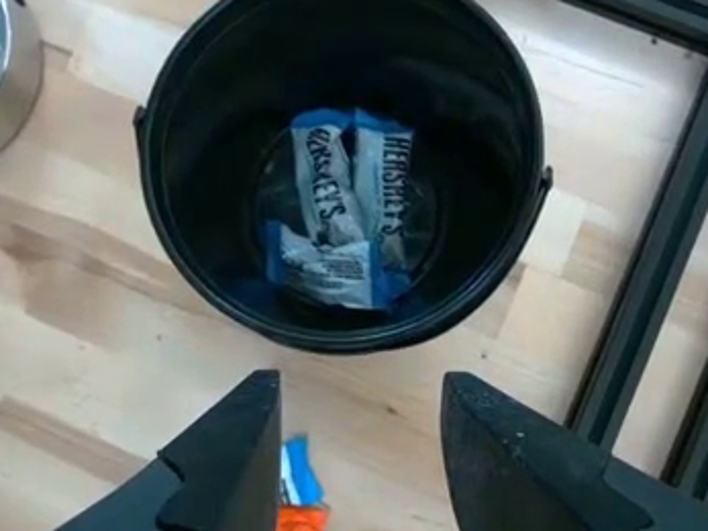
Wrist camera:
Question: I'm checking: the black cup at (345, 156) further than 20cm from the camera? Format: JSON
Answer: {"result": true}

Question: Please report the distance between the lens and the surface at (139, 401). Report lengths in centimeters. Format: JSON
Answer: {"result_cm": 34.9}

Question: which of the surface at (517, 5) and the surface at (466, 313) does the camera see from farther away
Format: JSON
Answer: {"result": "surface at (517, 5)"}

